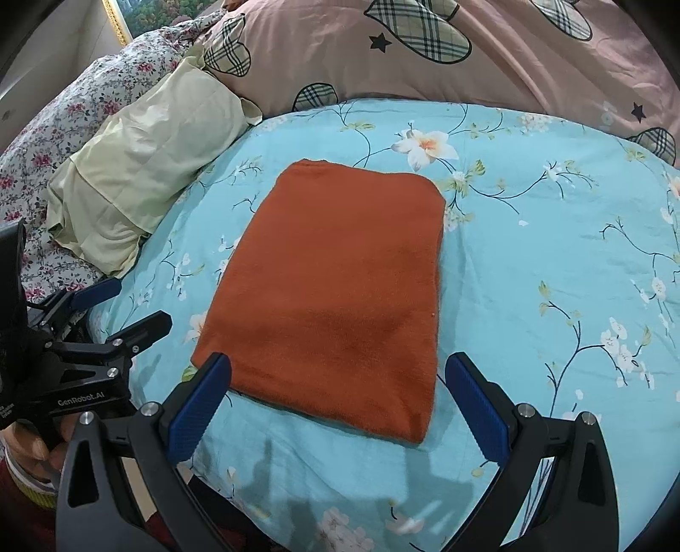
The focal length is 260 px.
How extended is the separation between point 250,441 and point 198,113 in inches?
26.85

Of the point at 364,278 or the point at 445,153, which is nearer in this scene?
the point at 364,278

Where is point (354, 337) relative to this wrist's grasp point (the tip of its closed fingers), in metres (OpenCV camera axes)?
(0.013, 0.009, 0.078)

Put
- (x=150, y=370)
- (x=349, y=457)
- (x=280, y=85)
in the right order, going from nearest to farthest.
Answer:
(x=349, y=457) < (x=150, y=370) < (x=280, y=85)

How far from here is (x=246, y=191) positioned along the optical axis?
0.450m

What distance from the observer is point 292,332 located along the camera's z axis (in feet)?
0.730

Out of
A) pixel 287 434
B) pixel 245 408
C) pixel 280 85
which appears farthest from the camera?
pixel 280 85

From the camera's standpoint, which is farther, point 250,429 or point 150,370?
point 150,370

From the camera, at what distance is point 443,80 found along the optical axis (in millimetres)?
362

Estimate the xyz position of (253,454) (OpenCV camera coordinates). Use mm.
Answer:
(-76, 158, 190)

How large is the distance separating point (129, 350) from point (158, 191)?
1.625 ft

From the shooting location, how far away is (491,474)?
12.1cm

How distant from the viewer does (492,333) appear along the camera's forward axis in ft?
0.632

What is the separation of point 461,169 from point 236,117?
58.8cm

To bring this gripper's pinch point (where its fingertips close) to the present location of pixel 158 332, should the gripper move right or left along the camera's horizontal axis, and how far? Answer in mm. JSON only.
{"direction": "left", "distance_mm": 122}

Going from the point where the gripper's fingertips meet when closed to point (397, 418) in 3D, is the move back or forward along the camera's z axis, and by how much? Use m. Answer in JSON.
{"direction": "forward", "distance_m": 0.035}

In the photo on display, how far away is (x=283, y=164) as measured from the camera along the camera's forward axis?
0.450m

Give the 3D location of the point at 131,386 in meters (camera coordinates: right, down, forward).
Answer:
(-0.294, 0.152, 0.265)

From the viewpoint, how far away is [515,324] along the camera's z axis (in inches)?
7.38

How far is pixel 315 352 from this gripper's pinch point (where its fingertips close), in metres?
0.086

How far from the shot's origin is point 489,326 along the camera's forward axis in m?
0.198

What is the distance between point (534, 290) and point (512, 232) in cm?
8.3

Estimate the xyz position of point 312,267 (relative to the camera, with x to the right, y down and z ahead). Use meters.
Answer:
(-0.024, -0.012, 0.251)

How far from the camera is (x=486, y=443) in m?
0.067

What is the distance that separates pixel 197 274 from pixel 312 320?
0.766 ft

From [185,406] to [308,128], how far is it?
0.552 m
